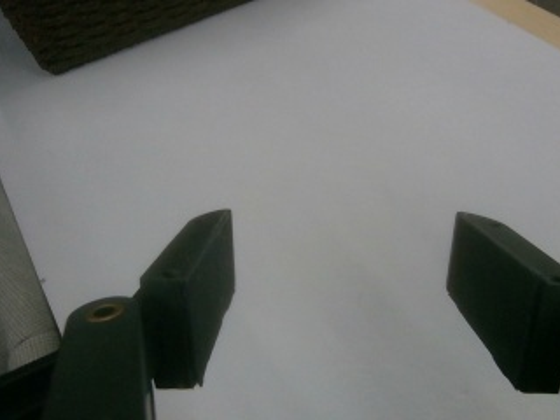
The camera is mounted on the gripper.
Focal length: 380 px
closest between the point at column 345, row 121 and the point at column 305, row 291 ... point at column 305, row 291
the point at column 182, row 156 distance from lens (metres) ... 0.312
the point at column 307, row 293 depth (metres) ... 0.242
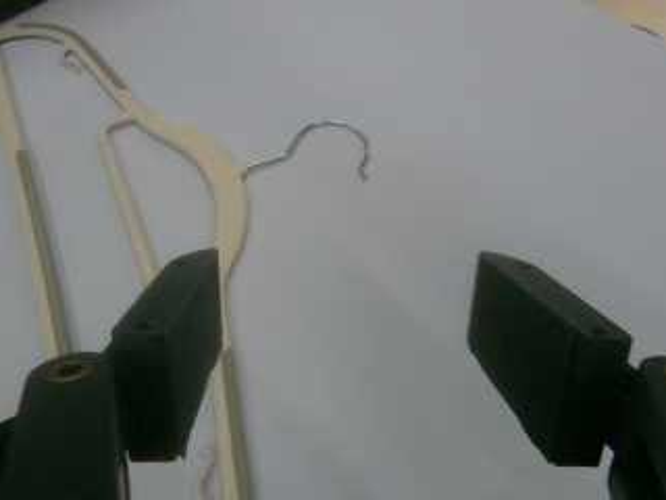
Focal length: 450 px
closest between the point at column 23, row 42 and the point at column 36, row 176 ... point at column 36, row 176
the point at column 448, row 46 distance from lens (metres) ... 0.331
the point at column 429, row 92 depth (metres) ... 0.309
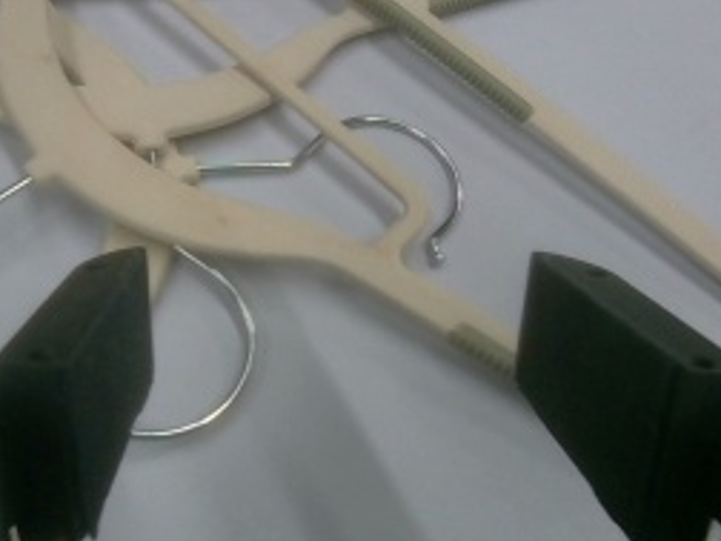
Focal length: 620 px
closest between the point at column 628, row 482 and the point at column 204, row 264 ... point at column 628, row 482
the point at column 1, row 273 distance from lens (metres) ... 0.147
the point at column 127, row 164 depth (metres) ... 0.163
